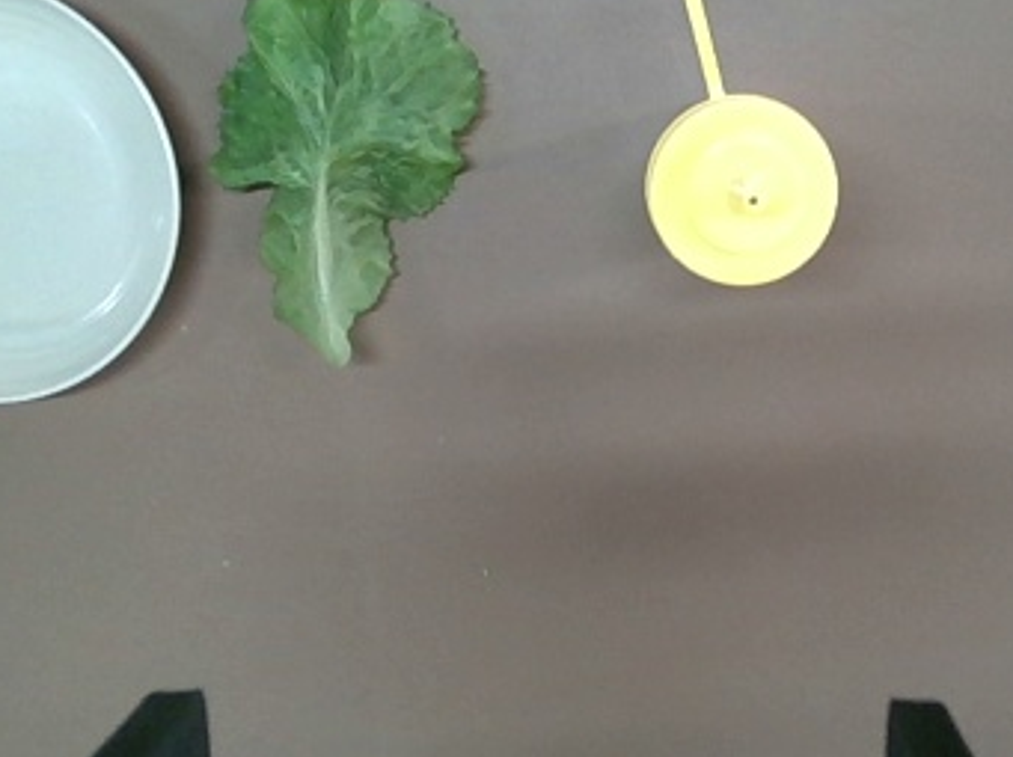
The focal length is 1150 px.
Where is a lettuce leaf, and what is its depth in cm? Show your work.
Pixel: (346, 105)
Edges: (221, 88), (425, 210)
Span in the image = sqrt((425 - 221)^2 + (210 - 88)^2) = 238 px
True span ≈ 11.0 cm
Depth = focal length * true span / span in the image = 1150 * 11.0 / 238 = 53.2 cm
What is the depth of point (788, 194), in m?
0.36
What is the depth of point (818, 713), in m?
0.58
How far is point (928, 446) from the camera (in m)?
0.55
